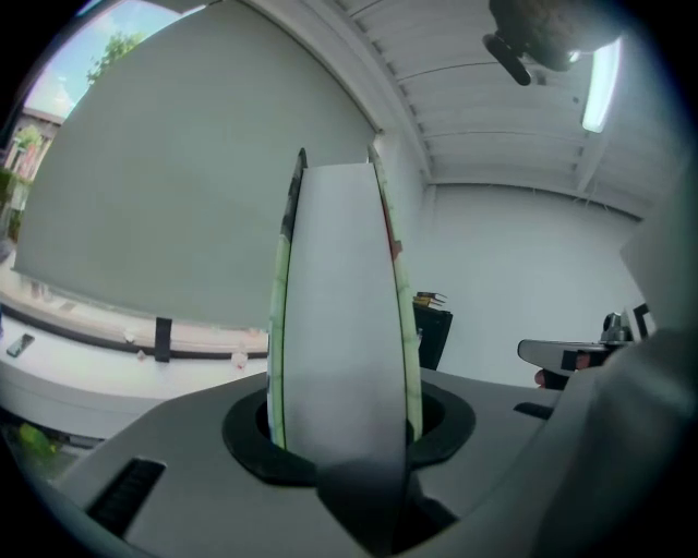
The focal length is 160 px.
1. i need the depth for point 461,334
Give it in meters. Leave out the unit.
1.505
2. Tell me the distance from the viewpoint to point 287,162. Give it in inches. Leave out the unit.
30.5
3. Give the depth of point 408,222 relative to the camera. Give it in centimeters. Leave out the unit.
169.8
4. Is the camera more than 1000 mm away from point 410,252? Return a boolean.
true
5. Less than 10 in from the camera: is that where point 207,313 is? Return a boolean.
false
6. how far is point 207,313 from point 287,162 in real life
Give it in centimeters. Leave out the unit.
87.7
